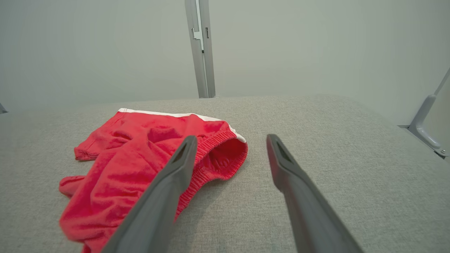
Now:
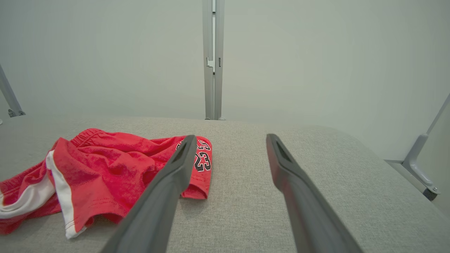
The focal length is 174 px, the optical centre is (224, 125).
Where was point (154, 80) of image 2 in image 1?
[138, 61]
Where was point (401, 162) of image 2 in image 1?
[407, 126]
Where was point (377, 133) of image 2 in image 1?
[383, 97]
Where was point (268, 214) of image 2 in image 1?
[274, 199]
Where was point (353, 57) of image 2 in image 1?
[356, 13]
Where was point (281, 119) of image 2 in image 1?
[280, 92]
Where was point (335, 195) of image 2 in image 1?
[349, 169]
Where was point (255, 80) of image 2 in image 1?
[248, 50]
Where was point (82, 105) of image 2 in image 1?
[66, 97]
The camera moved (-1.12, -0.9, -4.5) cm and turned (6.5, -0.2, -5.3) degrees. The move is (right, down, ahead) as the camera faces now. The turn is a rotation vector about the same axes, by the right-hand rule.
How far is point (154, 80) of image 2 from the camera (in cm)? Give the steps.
Same point in image 1: (138, 61)
Lens distortion: small
Without the rotation = (138, 61) rotated by (-6.5, 0.2, 5.3) degrees = (147, 75)
Parallax in x = 147 - 154 = -7 px, too small to triangulate
Depth ≈ 74.3 cm
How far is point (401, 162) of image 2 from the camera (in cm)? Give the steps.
Same point in image 1: (407, 126)
Lens distortion: too large to triangulate
Depth ≈ 85.2 cm
